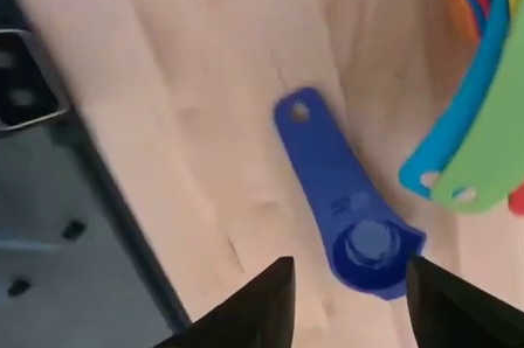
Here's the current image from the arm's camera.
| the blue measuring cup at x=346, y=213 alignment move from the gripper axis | right by 1cm and down by 2cm |
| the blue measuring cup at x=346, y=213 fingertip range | 10cm |
